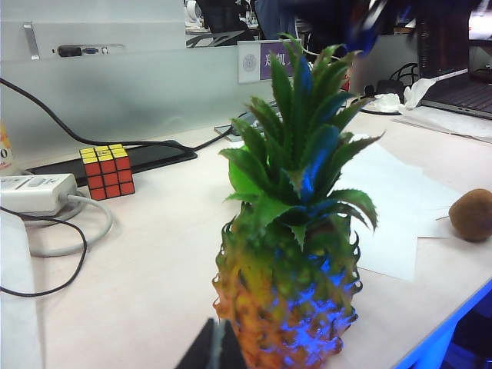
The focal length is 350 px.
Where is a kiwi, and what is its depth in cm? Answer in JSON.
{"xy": [470, 214], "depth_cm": 38.7}
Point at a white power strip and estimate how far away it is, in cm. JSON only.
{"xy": [34, 195], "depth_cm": 41.1}
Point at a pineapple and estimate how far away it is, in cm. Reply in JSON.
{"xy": [286, 282], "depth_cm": 20.2}
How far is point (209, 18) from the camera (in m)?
2.287
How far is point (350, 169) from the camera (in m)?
0.572
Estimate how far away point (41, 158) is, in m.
0.615
